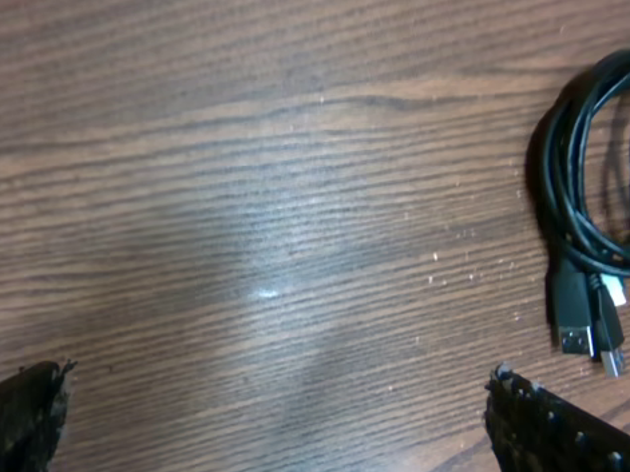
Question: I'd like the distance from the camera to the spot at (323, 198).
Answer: roughly 193 mm

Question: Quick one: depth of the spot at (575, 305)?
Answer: roughly 205 mm

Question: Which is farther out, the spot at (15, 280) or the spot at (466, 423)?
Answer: the spot at (466, 423)

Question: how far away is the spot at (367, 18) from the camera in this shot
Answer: roughly 207 mm

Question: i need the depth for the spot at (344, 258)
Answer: roughly 193 mm

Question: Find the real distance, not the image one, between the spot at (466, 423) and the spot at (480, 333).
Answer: roughly 40 mm

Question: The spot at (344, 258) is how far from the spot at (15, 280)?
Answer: roughly 135 mm

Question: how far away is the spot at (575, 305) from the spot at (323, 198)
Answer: roughly 124 mm

